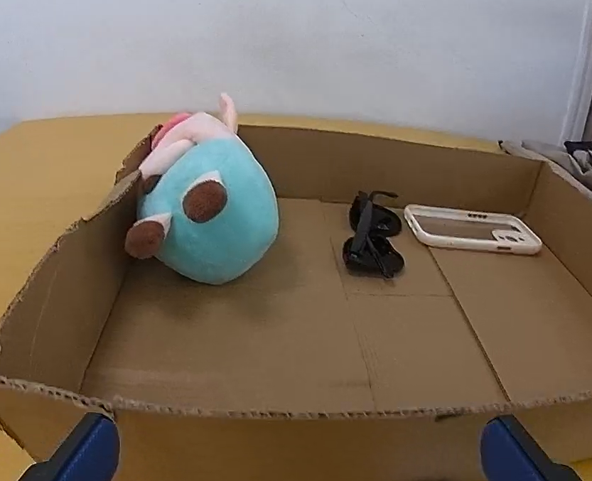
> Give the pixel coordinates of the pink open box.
not in the image
> Find the shallow cardboard box. Give the pixel, then the depth in cm.
x=278, y=440, 13 centimeters
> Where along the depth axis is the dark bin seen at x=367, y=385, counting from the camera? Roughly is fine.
dark bin not visible
> Which of the two, the white phone case or point x=472, y=60, is further from the camera?
point x=472, y=60
